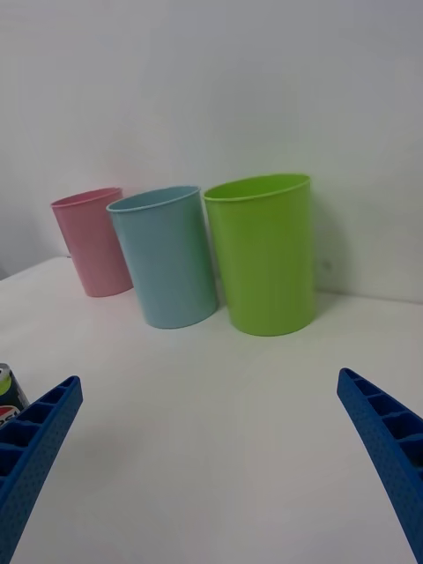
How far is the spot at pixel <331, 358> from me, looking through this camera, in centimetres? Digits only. 47.3
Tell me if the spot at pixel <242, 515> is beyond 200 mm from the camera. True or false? true
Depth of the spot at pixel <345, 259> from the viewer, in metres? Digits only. 0.584
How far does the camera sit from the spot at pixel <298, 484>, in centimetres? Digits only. 32.2
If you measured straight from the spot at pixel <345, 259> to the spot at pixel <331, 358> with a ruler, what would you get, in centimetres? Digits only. 19.2
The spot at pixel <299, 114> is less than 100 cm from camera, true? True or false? true
